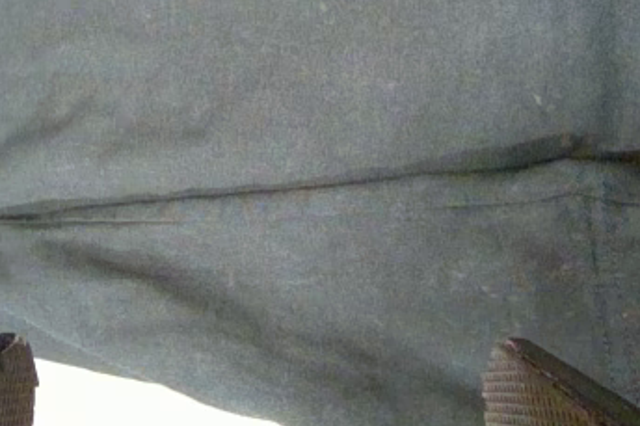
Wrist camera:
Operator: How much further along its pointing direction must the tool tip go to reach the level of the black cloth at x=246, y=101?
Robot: Approximately 5.8 in
